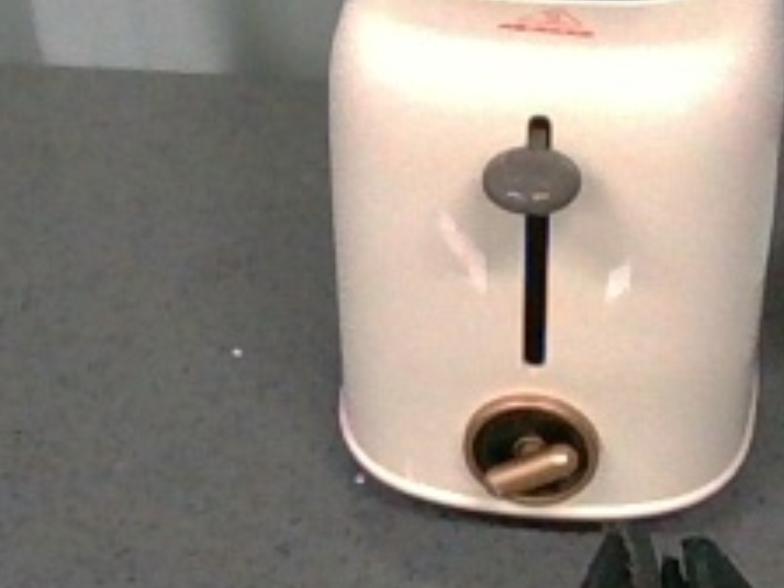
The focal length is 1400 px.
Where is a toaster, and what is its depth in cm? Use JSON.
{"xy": [551, 155], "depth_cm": 34.2}
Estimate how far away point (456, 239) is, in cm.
37.3
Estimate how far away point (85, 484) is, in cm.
45.7
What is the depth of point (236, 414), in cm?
49.0
